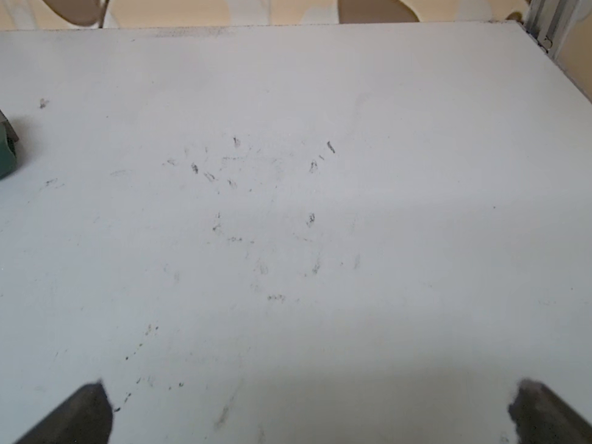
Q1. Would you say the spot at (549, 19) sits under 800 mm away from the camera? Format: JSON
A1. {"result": true}

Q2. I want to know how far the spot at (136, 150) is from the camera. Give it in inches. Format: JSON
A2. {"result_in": 12}

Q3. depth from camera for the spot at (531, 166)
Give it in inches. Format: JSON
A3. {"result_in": 11}

